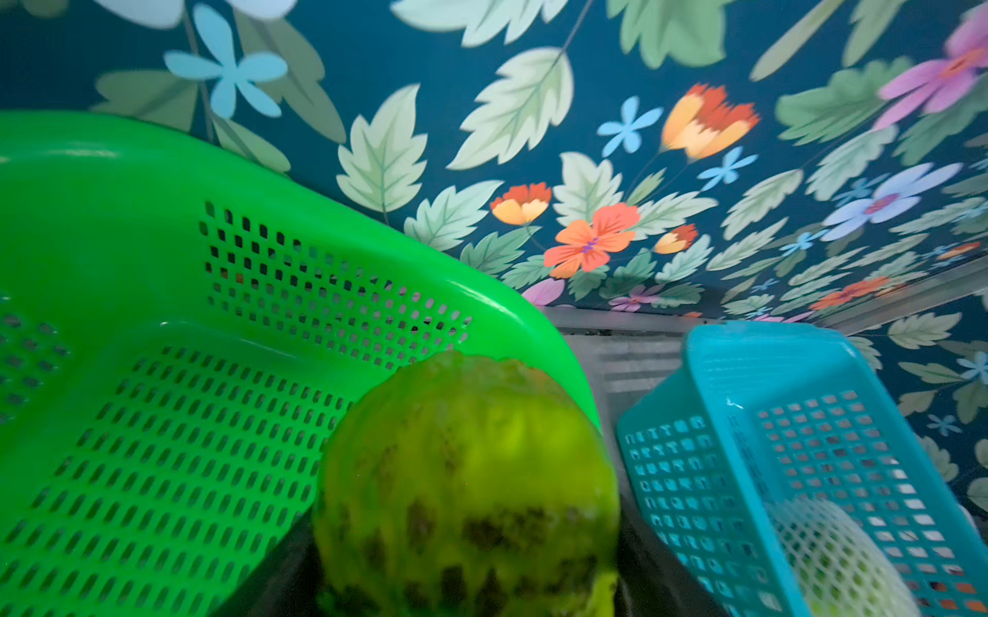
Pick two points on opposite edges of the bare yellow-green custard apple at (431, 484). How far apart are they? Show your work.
Physical size ≈ 5.6 cm
Edges: (319, 484), (616, 484)
Apparent size = 616 − 319 = 297 px
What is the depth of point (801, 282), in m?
0.41
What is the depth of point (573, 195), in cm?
21.8
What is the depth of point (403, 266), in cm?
15.9
